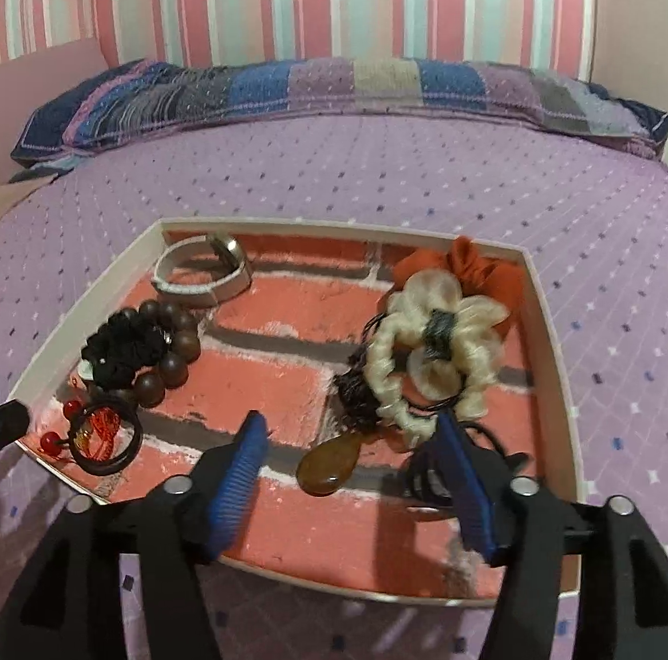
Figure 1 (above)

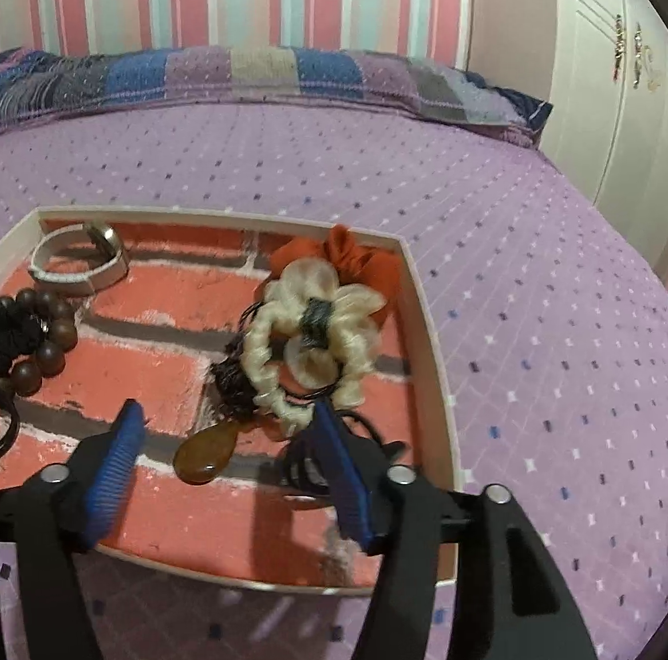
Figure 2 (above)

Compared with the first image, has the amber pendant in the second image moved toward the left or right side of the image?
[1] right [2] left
2
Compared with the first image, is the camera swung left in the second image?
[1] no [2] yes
1
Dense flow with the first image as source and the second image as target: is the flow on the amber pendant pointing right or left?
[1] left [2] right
1
